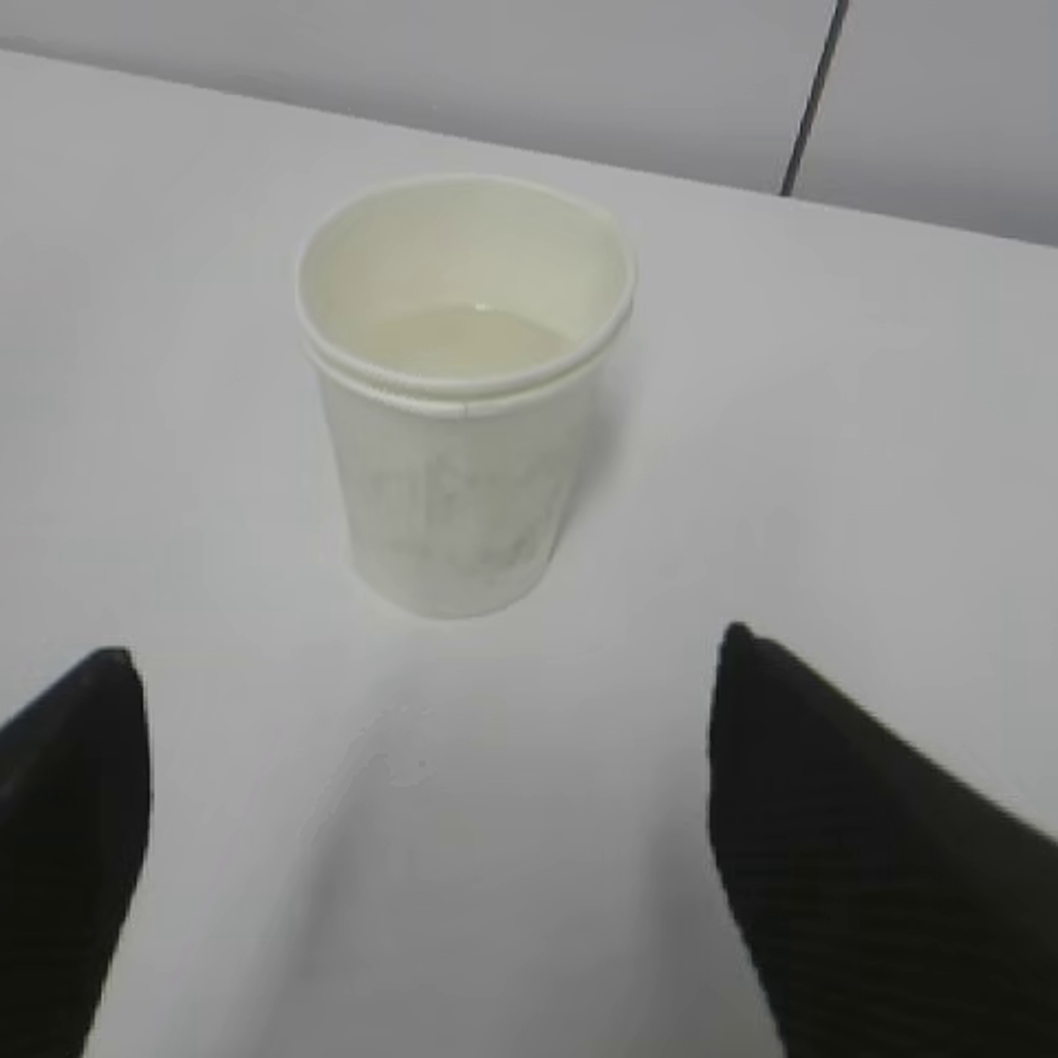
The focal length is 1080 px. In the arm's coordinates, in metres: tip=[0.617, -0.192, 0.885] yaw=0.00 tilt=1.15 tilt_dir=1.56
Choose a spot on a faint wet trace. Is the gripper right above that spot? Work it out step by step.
Faint wet trace: at (395, 739)
Spot straight below the gripper: (404, 1028)
Gap right in the picture ≈ -0.002 m
Gap up in the picture ≈ 0.063 m
Picture right, in the arm's axes = (cos(yaw), sin(yaw)) = (cos(0.00), sin(0.00)) = (1.000, 0.000)
Picture up, in the arm's axes = (-sin(yaw), cos(yaw)) = (0.000, 1.000)
Move = gap right × picture right + gap up × picture up = -0.002 × (1.000, 0.000) + 0.063 × (0.000, 1.000) = (-0.002, 0.063) m
Target = tip + move = (0.617, -0.192) + (-0.002, 0.063) = (0.615, -0.129) m
Length of the move = √((-0.002)² + 0.063²) = 0.063 m
Lined up (within 0.02 m)? 0.063 ≥ 0.02, so no
